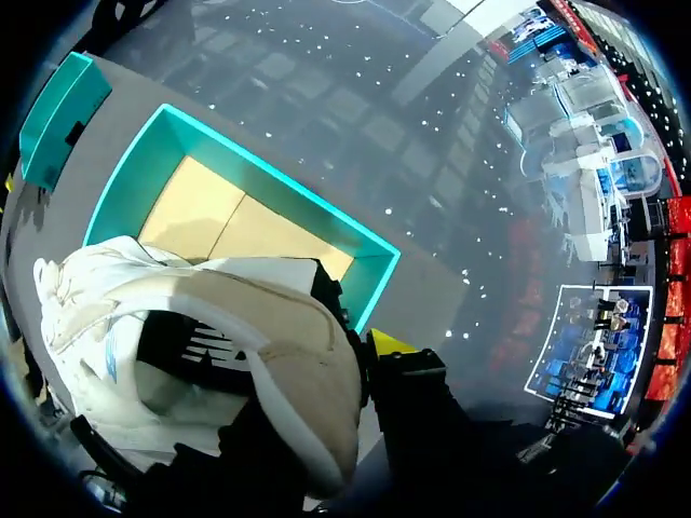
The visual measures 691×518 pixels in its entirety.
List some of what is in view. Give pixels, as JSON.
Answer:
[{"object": "shoe", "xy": [217, 345]}, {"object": "shoebox", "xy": [362, 254]}]

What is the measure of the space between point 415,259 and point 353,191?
0.18 m

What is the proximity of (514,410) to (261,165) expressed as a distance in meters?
1.20

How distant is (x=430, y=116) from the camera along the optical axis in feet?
1.55

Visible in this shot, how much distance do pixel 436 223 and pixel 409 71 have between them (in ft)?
1.38

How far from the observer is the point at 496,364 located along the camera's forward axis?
537 mm

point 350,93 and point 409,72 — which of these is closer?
point 350,93

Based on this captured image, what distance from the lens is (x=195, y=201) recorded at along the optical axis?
30.7 cm

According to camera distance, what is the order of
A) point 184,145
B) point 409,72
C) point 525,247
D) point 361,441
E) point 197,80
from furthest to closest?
point 525,247 → point 409,72 → point 361,441 → point 197,80 → point 184,145

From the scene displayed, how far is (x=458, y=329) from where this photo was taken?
47.6cm

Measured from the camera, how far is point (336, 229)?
282 mm

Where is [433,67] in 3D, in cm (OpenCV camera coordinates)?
(24.9, -54.6, 49.6)

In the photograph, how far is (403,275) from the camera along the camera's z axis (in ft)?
1.41

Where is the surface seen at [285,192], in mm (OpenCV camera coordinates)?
(-74, -64, 250)

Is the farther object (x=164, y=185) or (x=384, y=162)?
(x=384, y=162)

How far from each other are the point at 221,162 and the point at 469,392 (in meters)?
0.77

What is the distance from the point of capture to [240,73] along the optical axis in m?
0.33

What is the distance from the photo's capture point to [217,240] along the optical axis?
31.9 cm
